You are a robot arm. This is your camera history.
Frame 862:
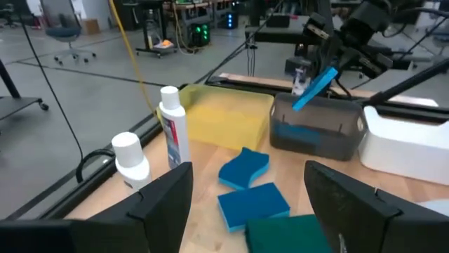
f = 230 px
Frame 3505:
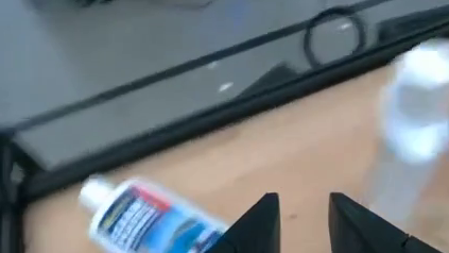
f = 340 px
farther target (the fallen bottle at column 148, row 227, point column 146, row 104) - point column 146, row 104
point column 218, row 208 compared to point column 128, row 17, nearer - point column 218, row 208
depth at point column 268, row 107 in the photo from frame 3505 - 392 mm
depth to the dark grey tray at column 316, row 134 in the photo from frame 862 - 466 mm
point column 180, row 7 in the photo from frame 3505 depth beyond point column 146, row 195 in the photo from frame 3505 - 1853 mm
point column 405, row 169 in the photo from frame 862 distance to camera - 428 mm
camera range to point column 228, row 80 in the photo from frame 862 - 852 mm
